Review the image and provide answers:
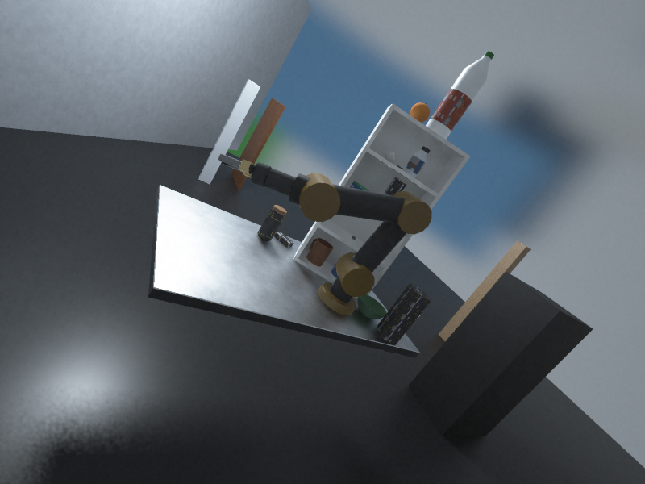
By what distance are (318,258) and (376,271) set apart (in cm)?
24.0

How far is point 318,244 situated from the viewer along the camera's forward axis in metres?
1.365

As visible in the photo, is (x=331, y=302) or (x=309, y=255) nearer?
(x=331, y=302)

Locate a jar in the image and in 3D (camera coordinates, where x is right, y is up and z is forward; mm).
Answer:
(272, 223), at (-193, 72, 1310)

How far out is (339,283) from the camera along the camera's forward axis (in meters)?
1.159

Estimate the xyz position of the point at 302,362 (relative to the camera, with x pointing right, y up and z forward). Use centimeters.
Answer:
(-10.8, -66.2, 188.1)

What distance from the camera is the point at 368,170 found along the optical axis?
1375 millimetres

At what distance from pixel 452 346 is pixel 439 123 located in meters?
1.499

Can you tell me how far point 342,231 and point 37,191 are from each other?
67.14 inches

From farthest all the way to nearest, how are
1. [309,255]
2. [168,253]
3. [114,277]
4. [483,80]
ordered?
[114,277] → [309,255] → [483,80] → [168,253]

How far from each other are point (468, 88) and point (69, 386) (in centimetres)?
163.0

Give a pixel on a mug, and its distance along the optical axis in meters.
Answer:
(319, 252), 1.362 meters

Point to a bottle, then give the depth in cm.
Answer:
(417, 162), 122.7 cm

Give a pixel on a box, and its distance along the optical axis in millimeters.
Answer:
(402, 314), 1145 millimeters

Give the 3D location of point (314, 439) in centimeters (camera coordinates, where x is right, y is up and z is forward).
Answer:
(-3.6, -84.5, 146.9)

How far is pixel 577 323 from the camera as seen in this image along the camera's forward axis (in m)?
1.922

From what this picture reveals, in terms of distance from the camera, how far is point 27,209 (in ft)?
5.545

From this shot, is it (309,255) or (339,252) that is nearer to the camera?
(309,255)

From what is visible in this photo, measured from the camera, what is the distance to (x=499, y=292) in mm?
2043

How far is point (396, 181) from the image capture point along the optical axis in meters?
1.273

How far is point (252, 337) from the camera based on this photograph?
5.983 ft
